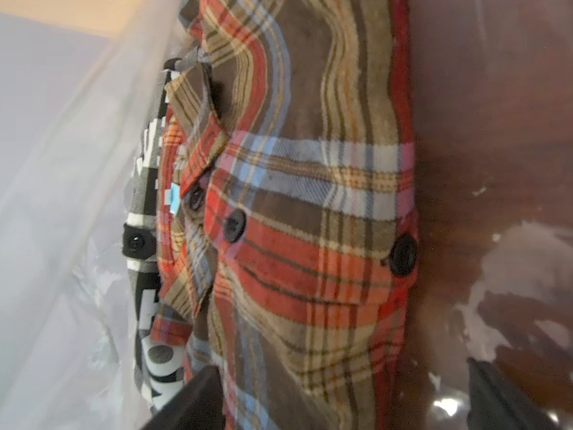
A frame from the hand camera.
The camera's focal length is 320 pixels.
- What distance separates the spot at (229, 187) from the camera? Use a full sentence.
- The camera sees the spot at (229, 187) at a depth of 4.8 in.
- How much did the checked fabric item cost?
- I can't tell its price from the photo.
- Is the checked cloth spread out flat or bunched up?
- It is bunched up, with visible folds and creases.
- Need the camera-distance difference: the spot at (211, 8) minus the spot at (289, 91). Use a full sentence.
- From the camera, the spot at (211, 8) is more distant than the spot at (289, 91) by 1.3 in.
- At what distance from the camera does the point at pixel (309, 209) appear? Use a full sentence.
- The z-distance from the camera to the point at pixel (309, 209) is 3.6 in.
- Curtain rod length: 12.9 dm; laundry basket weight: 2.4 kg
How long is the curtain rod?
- 12.9 dm
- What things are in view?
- I can see plaid clothing with dark buttons, a black and white garment, clear plastic, a shiny brown surface and dark gripper tips.
- What's the distance to the spot at (236, 400) from the camera position? Use a full sentence.
- The spot at (236, 400) sits 4.5 in from the camera.
